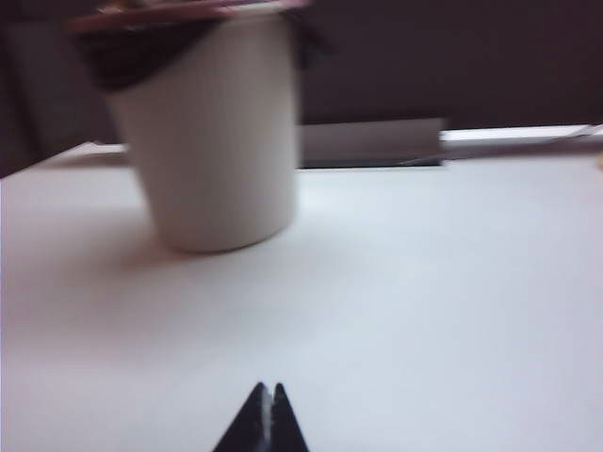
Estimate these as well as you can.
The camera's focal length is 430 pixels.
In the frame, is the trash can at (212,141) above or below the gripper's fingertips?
above

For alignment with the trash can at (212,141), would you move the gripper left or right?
left

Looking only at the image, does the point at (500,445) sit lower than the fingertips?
yes

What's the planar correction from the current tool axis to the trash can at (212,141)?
left: 3.7 in, then down: 2.9 in

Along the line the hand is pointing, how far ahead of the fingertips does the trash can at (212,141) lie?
13.7 in

